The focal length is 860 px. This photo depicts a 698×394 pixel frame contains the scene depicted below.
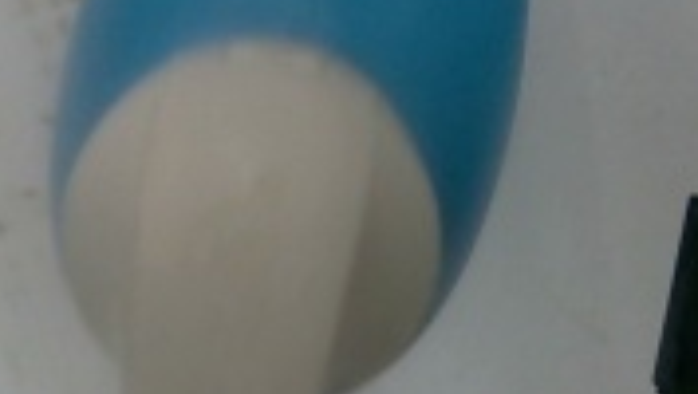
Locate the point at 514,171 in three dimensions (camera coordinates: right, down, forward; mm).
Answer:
(48, -8, 269)

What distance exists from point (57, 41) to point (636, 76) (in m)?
0.170

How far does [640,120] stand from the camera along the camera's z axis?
0.266m

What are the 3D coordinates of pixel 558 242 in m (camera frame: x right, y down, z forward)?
(0.061, 0.013, 0.277)

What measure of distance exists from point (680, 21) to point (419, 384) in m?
0.133

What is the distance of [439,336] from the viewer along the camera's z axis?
0.285m

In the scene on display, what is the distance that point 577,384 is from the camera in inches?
11.45

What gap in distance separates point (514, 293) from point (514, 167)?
0.133 feet

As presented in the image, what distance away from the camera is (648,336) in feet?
0.941

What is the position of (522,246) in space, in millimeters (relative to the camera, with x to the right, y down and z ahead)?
(51, 15, 277)

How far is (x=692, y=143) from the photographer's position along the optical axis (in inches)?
10.58

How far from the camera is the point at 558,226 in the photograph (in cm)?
27.5

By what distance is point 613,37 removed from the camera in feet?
0.848

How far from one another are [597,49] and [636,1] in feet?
0.053

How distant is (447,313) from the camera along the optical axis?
283mm

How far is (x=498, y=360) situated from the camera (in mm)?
288
